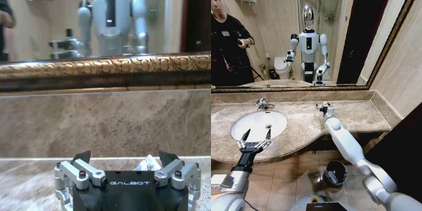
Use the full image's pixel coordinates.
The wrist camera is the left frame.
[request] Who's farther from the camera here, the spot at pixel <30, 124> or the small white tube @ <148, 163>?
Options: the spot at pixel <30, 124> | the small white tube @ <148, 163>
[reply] the spot at pixel <30, 124>
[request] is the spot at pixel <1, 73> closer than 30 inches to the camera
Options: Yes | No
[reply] Yes
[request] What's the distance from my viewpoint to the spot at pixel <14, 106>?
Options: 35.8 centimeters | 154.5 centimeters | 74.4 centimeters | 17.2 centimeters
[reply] 35.8 centimeters
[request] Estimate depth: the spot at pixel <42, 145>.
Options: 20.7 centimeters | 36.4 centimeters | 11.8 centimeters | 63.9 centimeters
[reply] 36.4 centimeters
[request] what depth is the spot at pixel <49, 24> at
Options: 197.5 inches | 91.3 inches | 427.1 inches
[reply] 91.3 inches
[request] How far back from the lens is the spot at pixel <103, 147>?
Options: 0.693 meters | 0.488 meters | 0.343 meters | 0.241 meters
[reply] 0.343 meters
